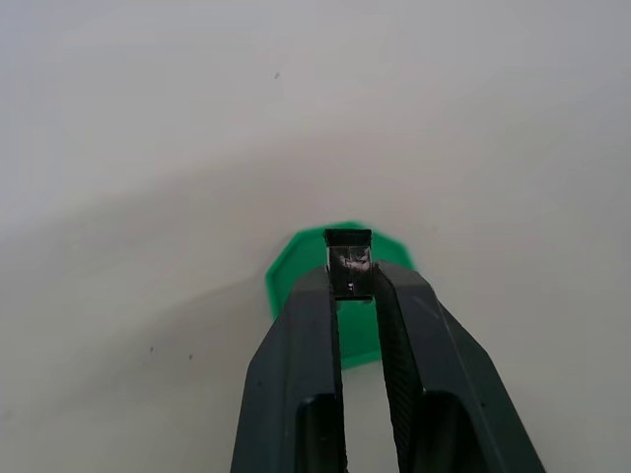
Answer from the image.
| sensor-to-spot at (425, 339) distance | 6.5 cm. |
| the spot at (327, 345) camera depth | 6.4 cm. |
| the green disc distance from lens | 12.0 cm. |
